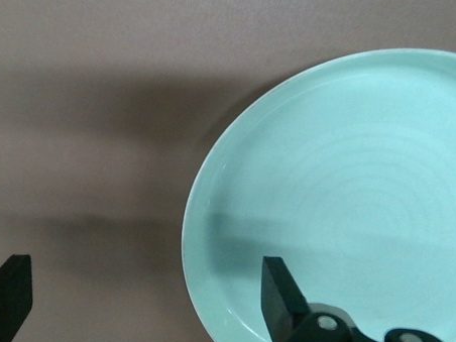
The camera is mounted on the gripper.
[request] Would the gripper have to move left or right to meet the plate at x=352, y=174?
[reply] right
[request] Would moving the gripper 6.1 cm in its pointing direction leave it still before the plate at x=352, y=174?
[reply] no
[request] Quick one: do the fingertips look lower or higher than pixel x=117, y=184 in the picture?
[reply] lower
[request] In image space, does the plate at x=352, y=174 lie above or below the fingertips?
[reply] above
